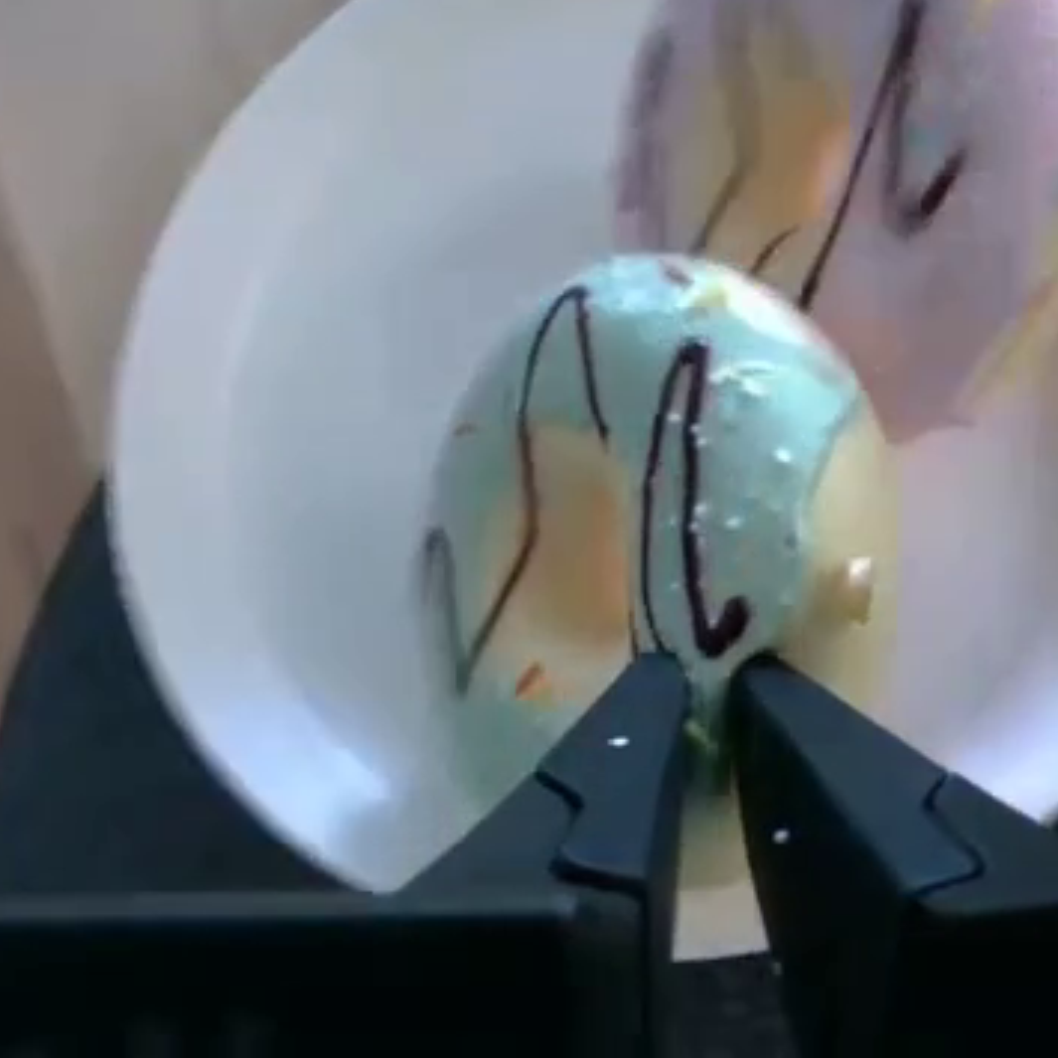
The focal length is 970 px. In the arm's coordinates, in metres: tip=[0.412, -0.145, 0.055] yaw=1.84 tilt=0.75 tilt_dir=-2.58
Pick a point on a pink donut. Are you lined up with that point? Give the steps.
Pink donut: at (880, 165)
Spot straight below the gripper: (775, 748)
Gap right in the picture: about 0.024 m
Gap up in the picture: about 0.071 m
Picture right, in the arm's axes = (cos(yaw), sin(yaw)) = (cos(1.84), sin(1.84)) = (-0.266, 0.964)
Picture up, in the arm's axes = (-sin(yaw), cos(yaw)) = (-0.964, -0.266)
Move = gap right * picture right + gap up * picture up = 0.024 * (-0.266, 0.964) + 0.071 * (-0.964, -0.266) = (-0.075, 0.004) m
Target = tip + move = (0.412, -0.145) + (-0.075, 0.004) = (0.337, -0.141) m
Distance to move = sqrt((-0.075)^2 + 0.004^2) = 0.075 m
Lined up (within 0.02 m)? 0.075 >= 0.02, so no
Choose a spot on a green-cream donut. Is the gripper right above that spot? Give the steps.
Green-cream donut: at (657, 496)
Spot straight below the gripper: (775, 748)
Gap right in the picture: about -0.005 m
Gap up in the picture: about 0.020 m
Picture right, in the arm's axes = (cos(yaw), sin(yaw)) = (cos(1.84), sin(1.84)) = (-0.266, 0.964)
Picture up, in the arm's axes = (-sin(yaw), cos(yaw)) = (-0.964, -0.266)
Move = gap right * picture right + gap up * picture up = -0.005 * (-0.266, 0.964) + 0.020 * (-0.964, -0.266) = (-0.018, -0.010) m
Target = tip + move = (0.412, -0.145) + (-0.018, -0.010) = (0.394, -0.155) m
Distance to move = sqrt((-0.018)^2 + (-0.010)^2) = 0.021 m
Lined up (within 0.02 m)? 0.021 >= 0.02, so no
